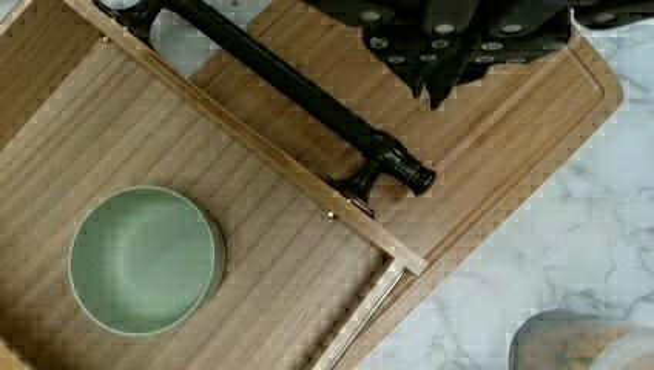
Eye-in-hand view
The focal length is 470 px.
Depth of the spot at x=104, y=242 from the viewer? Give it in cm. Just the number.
39.7
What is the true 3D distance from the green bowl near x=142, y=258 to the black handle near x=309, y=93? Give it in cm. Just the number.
20.2
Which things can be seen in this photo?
Drawer, handle, bowl, wooden board, marbled surface, clear container, gripper
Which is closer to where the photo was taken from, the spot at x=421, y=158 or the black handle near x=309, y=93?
black handle near x=309, y=93
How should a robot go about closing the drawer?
Push its front or handle gently and evenly along the direction it slides, keeping fingers clear of the gap.
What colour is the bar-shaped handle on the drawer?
The handle is black.
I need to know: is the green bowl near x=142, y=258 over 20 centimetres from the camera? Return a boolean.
True
